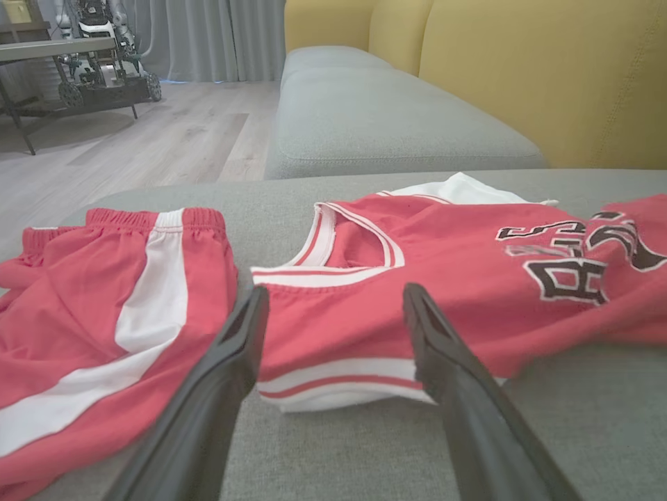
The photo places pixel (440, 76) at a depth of 113.9 cm.
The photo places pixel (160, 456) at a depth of 5.5 cm.
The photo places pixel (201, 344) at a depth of 18.9 cm.
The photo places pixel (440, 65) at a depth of 114.0 cm.
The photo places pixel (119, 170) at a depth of 134.6 cm.
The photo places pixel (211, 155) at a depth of 147.7 cm.
